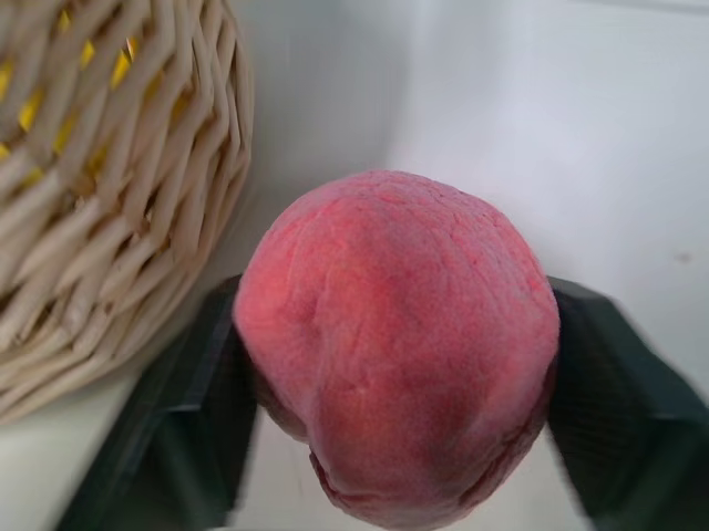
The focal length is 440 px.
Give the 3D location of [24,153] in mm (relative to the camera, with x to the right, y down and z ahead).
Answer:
(-50, -17, 67)

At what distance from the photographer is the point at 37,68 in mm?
65

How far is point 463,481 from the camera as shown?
62 millimetres

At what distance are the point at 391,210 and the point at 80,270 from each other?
0.191 ft

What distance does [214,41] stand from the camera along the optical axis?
0.10 m

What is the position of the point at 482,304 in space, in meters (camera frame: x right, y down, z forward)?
(0.019, 0.006, 0.062)

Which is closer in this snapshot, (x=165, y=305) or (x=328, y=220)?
(x=328, y=220)

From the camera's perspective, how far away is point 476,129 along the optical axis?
142 mm

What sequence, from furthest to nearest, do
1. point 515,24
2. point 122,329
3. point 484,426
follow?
point 515,24
point 122,329
point 484,426

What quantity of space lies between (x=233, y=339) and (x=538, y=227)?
9.4 cm

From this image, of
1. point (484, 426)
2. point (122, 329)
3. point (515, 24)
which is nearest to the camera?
point (484, 426)

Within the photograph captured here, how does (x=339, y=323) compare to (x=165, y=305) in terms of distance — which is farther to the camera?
(x=165, y=305)

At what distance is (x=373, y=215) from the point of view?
66 millimetres

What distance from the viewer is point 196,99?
0.289ft

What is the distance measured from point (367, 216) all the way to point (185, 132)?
4.7cm

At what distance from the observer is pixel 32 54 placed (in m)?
0.06

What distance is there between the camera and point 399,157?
0.14 metres

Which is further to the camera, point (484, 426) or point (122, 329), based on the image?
point (122, 329)

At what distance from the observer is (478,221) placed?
70mm

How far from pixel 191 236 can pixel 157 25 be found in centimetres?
4.2

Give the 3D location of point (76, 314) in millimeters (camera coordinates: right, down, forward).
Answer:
(-53, 10, 85)

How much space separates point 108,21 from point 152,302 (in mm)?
57

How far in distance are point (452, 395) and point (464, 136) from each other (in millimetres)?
104
